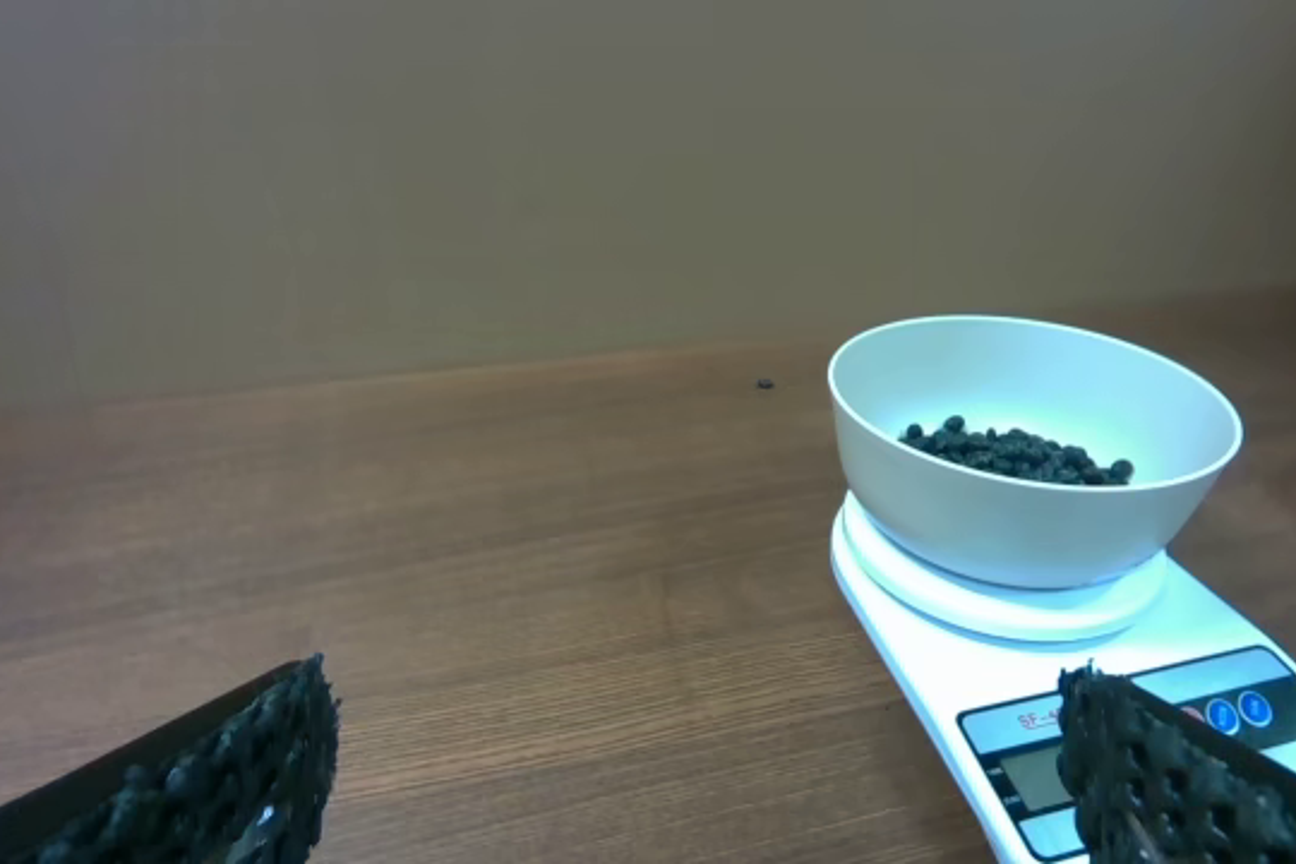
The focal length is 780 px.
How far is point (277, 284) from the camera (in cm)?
53.8
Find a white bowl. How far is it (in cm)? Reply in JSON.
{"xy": [1035, 375], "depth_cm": 39.9}
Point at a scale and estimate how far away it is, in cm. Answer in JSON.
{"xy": [978, 639], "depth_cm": 30.8}
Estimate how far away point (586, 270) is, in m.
0.59
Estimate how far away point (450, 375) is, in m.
0.58
